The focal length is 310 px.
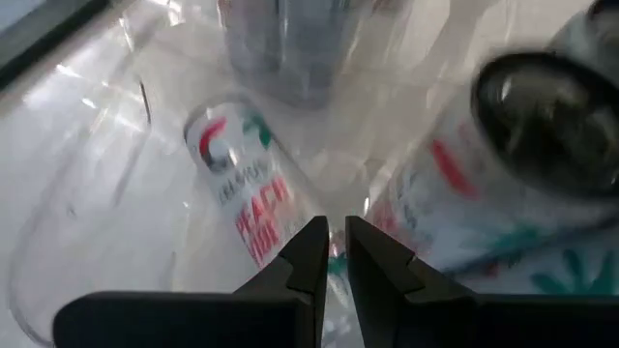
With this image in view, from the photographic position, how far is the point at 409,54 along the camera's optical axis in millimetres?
314

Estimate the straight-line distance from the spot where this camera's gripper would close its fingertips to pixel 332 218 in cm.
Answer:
12.2

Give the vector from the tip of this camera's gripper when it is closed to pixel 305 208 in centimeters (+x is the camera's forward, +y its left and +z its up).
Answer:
(7.2, 1.4, 0.1)

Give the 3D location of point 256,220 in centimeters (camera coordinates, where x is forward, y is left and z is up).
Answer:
(17.7, 3.1, -2.5)

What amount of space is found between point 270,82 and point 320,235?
0.214 m

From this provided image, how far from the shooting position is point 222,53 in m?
0.292

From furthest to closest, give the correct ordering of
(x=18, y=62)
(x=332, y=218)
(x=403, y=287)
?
(x=18, y=62) → (x=332, y=218) → (x=403, y=287)

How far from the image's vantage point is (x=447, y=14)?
1.141 feet

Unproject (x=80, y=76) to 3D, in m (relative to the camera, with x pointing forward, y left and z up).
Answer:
(0.267, 0.199, 0.086)

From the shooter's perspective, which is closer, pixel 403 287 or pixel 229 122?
pixel 403 287

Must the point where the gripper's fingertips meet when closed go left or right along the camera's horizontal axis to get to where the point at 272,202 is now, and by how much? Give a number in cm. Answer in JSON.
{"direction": "left", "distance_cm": 3.3}

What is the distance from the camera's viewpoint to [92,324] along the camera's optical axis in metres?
0.035

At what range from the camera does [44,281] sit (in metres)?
0.195

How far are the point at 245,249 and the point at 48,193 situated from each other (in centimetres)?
14.6

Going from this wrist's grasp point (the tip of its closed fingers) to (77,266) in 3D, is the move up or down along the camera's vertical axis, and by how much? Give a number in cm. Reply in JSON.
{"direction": "down", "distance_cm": 3.9}

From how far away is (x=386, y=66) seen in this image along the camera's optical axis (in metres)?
0.304

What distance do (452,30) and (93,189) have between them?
37.0 cm

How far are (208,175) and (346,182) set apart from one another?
10.4cm

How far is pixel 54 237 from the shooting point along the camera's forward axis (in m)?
0.208

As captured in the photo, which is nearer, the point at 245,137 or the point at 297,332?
the point at 297,332

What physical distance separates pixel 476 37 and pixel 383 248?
13.61 inches

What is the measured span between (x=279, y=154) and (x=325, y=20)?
3.50 inches

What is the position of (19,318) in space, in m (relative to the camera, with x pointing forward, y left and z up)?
(0.186, 0.174, -0.084)

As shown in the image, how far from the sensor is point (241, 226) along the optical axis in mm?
182

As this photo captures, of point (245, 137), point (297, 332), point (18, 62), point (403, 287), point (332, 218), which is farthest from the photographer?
point (18, 62)

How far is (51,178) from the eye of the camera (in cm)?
22.5

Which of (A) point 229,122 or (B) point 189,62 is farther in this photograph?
(B) point 189,62
